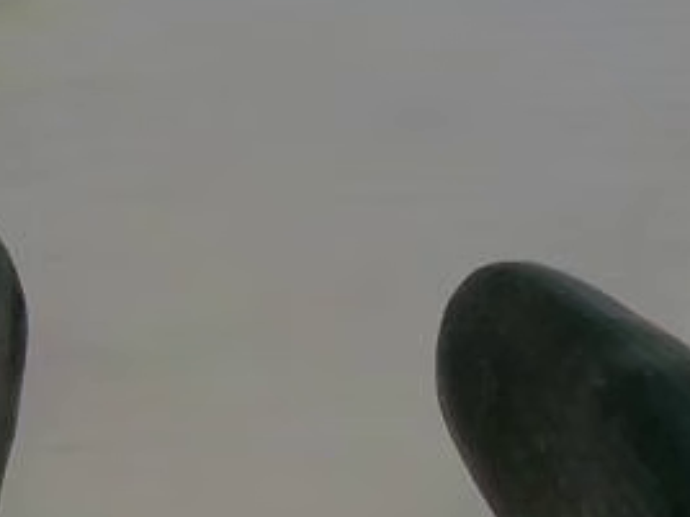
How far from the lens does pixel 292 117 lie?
38.3 centimetres

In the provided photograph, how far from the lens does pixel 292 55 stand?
0.364m

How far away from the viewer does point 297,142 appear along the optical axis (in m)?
0.392

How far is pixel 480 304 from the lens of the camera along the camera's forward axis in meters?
0.103

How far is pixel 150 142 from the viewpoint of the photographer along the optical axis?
379 mm

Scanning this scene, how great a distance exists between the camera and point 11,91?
0.351 m

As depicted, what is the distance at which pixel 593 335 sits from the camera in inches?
3.42

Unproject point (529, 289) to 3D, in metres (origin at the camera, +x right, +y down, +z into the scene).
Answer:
(0.016, 0.003, 0.098)

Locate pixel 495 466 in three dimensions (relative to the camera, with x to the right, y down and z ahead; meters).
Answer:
(0.013, 0.019, 0.098)

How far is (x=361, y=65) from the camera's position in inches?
14.68

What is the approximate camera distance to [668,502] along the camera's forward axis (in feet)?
0.233
